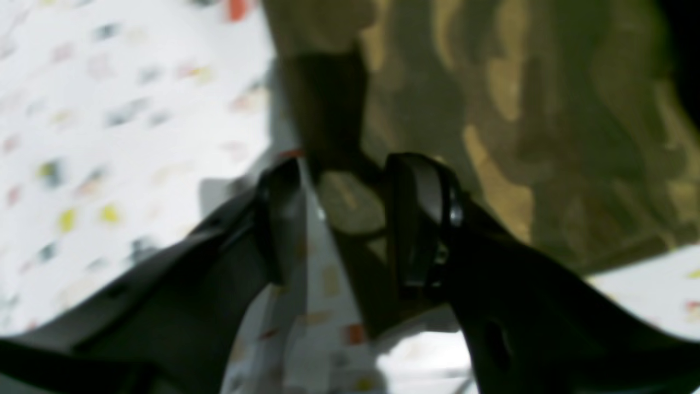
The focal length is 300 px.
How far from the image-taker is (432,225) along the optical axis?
0.08 metres

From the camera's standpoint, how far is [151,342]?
5.4 centimetres

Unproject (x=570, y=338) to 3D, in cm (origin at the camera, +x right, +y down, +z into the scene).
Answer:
(3.6, 2.3, 5.0)

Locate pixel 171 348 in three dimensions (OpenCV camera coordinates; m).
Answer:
(-0.037, 0.030, 0.059)

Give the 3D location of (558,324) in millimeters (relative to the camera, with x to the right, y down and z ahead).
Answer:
(36, 22, 53)

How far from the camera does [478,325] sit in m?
0.08

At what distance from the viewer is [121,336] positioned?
4.9cm

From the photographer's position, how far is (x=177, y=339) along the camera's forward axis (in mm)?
61

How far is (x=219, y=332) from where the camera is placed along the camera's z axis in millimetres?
75

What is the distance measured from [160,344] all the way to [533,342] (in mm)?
73

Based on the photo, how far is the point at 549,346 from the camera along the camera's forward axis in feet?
0.18

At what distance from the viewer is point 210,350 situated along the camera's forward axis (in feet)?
0.23

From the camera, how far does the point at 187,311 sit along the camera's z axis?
0.06 meters
